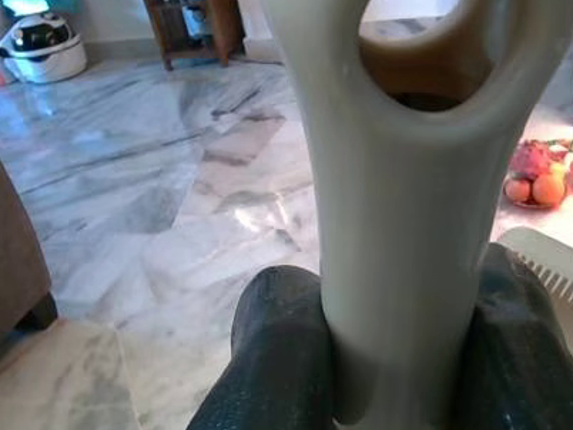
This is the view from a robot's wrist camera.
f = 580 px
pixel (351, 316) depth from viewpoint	7.4 cm.
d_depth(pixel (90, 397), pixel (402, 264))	110.1 cm.
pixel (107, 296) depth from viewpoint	144.1 cm.
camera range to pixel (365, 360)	7.7 cm.
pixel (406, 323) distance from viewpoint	7.1 cm.
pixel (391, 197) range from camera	6.2 cm.
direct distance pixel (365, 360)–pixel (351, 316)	0.7 cm.
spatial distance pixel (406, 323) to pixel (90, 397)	121.7 cm.
